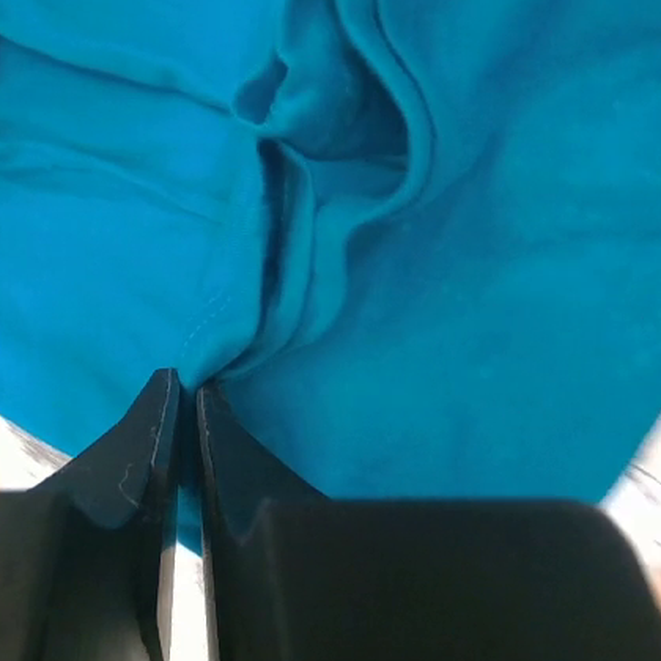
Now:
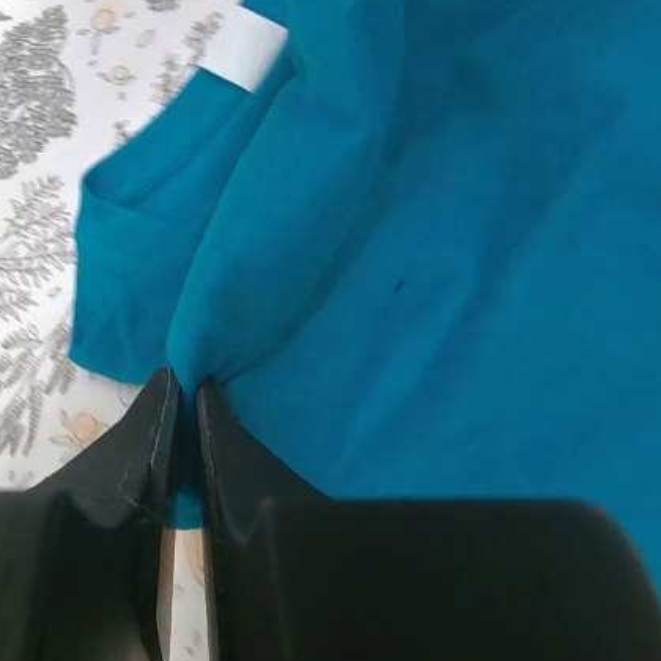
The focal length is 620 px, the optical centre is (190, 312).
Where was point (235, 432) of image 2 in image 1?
on the gripper
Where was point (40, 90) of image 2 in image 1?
out of view
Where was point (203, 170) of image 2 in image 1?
out of view
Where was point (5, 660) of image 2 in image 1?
on the gripper
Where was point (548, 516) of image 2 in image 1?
on the gripper
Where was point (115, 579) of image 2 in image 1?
on the gripper
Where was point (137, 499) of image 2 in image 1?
on the gripper
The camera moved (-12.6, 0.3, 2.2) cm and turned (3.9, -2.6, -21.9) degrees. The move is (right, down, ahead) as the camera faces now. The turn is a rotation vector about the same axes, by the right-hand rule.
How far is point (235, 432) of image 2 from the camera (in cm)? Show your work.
Same point in image 1: it moves with the camera, so can't triangulate
Depth ~ 10.4 cm
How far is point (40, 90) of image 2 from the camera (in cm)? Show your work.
Same point in image 1: out of view, so can't triangulate
Depth ~ 25.6 cm
